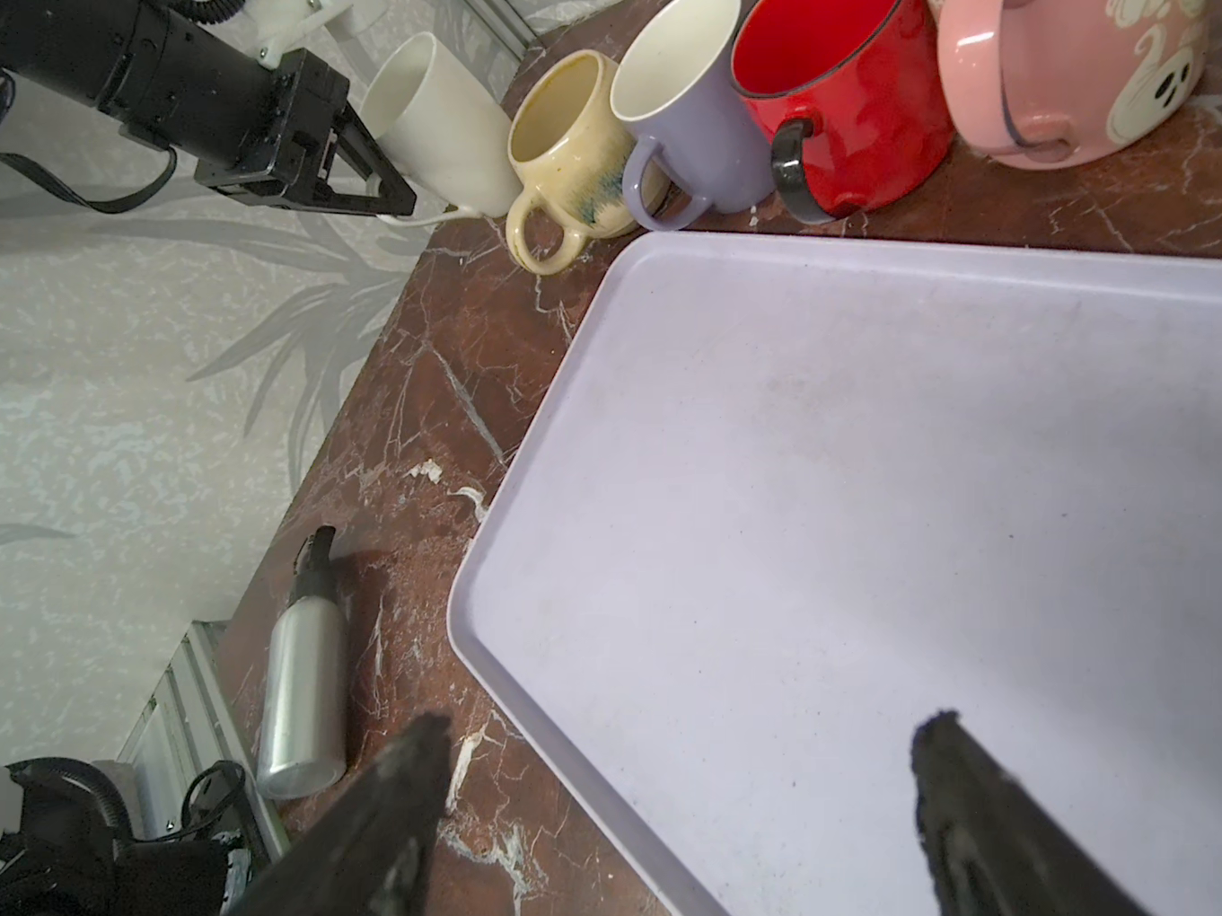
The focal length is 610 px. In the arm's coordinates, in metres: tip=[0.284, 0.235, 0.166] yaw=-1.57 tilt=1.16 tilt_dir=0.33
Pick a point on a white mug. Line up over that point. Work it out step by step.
White mug: pixel (441, 123)
Spot straight below the gripper: (945, 779)
Gap right in the picture ~ -0.193 m
Gap up in the picture ~ 0.343 m
Picture right, in the arm's axes = (cos(yaw), sin(yaw)) = (cos(-1.57), sin(-1.57)) = (0.001, -1.000)
Picture up, in the arm's axes = (-sin(yaw), cos(yaw)) = (1.000, 0.001)
Move = gap right * picture right + gap up * picture up = -0.193 * (0.001, -1.000) + 0.343 * (1.000, 0.001) = (0.343, 0.193) m
Target = tip + move = (0.284, 0.235) + (0.343, 0.193) = (0.627, 0.428) m
Length of the move = sqrt(0.343**2 + 0.193**2) = 0.394 m
Lined up before the move (within 0.02 m)? 0.394 >= 0.02, so no
